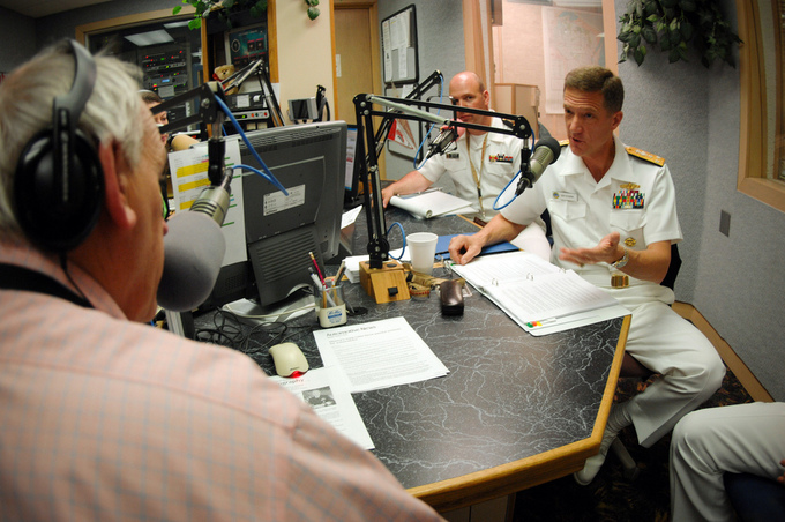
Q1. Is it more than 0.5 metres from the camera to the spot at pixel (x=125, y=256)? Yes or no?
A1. Yes.

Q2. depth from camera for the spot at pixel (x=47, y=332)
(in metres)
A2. 0.605 metres.

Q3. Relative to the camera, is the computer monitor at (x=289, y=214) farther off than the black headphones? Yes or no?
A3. Yes.

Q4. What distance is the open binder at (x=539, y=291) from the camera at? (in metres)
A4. 1.411 metres.

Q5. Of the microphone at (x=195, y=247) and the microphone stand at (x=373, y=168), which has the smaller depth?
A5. The microphone.

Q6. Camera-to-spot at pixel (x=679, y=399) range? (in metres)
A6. 1.519 metres.

